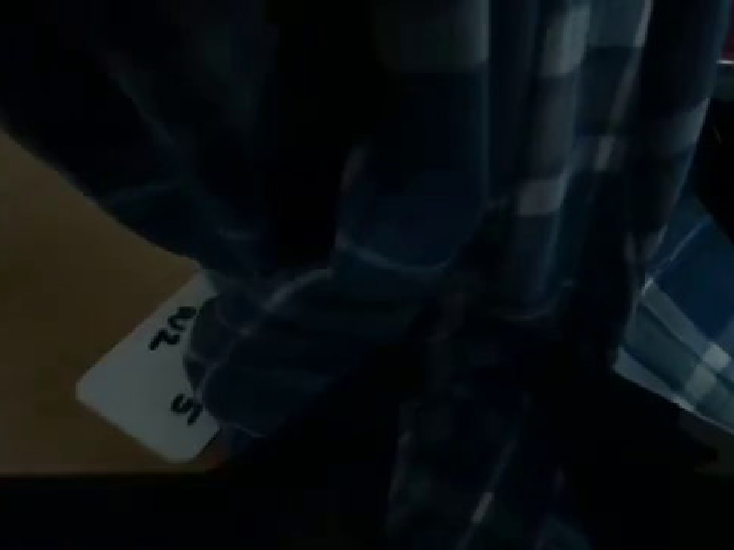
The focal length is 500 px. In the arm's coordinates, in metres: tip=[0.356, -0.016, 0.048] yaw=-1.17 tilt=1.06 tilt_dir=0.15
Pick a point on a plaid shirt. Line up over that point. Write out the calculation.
Plaid shirt: at (470, 306)
Where the gripper would land: (474, 366)
Error right in the picture ~ -0.007 m
Error up in the picture ~ 0.007 m
Picture right, in the arm's axes = (cos(yaw), sin(yaw)) = (cos(-1.17), sin(-1.17)) = (0.390, -0.921)
Picture up, in the arm's axes = (-sin(yaw), cos(yaw)) = (0.921, 0.390)
Move = error right * picture right + error up * picture up = -0.007 * (0.390, -0.921) + 0.007 * (0.921, 0.390) = (0.004, 0.009) m
Target = tip + move = (0.356, -0.016) + (0.004, 0.009) = (0.360, -0.007) m
Distance to move = sqrt(0.004**2 + 0.009**2) = 0.010 m
Lined up before moving (within 0.02 m)? 0.010 < 0.02, so yes
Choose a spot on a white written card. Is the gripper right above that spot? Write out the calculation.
White written card: at (150, 381)
Where the gripper would land: (474, 366)
Error right in the picture ~ -0.068 m
Error up in the picture ~ 0.005 m (as if seen from straight overhead; perspective puts the point's pixel below the landing spot)
Picture right, in the arm's axes = (cos(yaw), sin(yaw)) = (cos(-1.17), sin(-1.17)) = (0.390, -0.921)
Picture up, in the arm's axes = (-sin(yaw), cos(yaw)) = (0.921, 0.390)
Move = error right * picture right + error up * picture up = -0.068 * (0.390, -0.921) + 0.005 * (0.921, 0.390) = (-0.022, 0.065) m
Target = tip + move = (0.356, -0.016) + (-0.022, 0.065) = (0.334, 0.049) m
Distance to move = sqrt((-0.022)**2 + 0.065**2) = 0.069 m
Lined up (within 0.02 m)? 0.069 >= 0.02, so no
